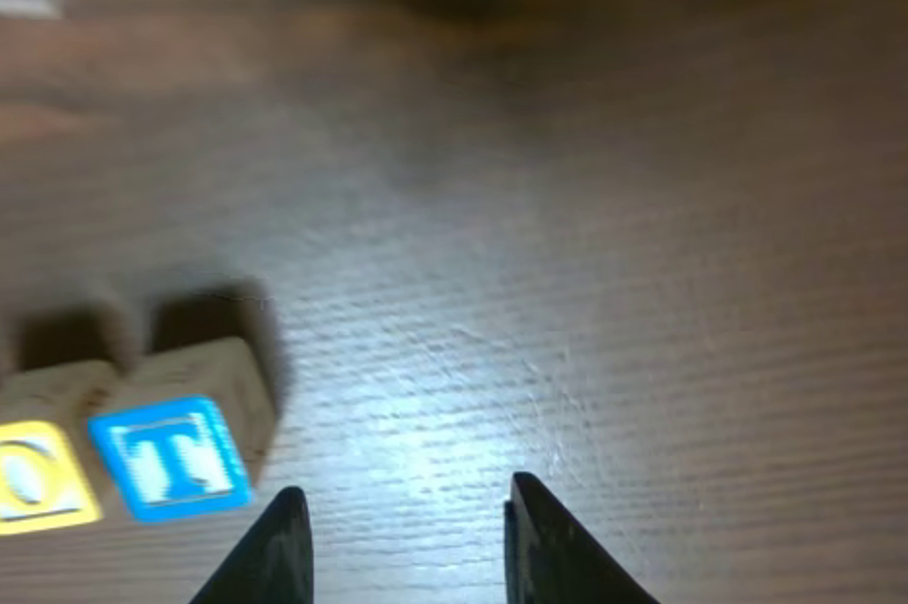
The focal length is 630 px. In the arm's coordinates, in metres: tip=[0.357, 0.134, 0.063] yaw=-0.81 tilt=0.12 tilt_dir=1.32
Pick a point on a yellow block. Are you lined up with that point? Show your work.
Yellow block: at (12, 462)
Spot straight below the gripper: (412, 353)
Offset right in the image ≈ -0.091 m
Offset up in the image ≈ -0.019 m
Image right, in the arm's axes = (cos(yaw), sin(yaw)) = (cos(-0.81), sin(-0.81)) = (0.689, -0.724)
Image up, in the arm's axes = (-sin(yaw), cos(yaw)) = (0.724, 0.689)
Move = offset right · image right + offset up · image up = -0.091 · (0.689, -0.724) + (-0.019) · (0.724, 0.689) = (-0.076, 0.053) m
Goal = tip + move = (0.357, 0.134) + (-0.076, 0.053) = (0.281, 0.187) m
Distance to move = √((-0.076)² + 0.053²) = 0.093 m
Lined up (within 0.02 m)? 0.093 ≥ 0.02, so no
